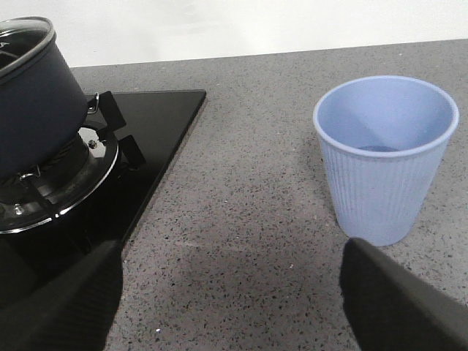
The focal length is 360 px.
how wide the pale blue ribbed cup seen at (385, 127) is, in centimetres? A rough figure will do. 8 cm
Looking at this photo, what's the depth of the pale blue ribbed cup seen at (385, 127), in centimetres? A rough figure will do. 27 cm
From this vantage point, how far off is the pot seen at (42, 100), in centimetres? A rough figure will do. 32 cm
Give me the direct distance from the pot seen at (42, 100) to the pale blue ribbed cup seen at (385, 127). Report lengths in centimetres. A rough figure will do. 29 cm
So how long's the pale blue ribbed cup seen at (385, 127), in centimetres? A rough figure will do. 12 cm
